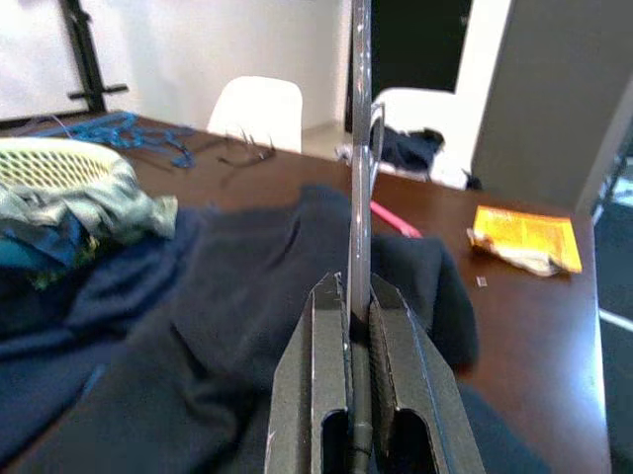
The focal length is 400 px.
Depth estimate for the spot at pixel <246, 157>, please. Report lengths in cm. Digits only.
74.0
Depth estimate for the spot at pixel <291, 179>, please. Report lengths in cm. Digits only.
65.2
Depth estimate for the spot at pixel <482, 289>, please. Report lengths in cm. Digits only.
40.2
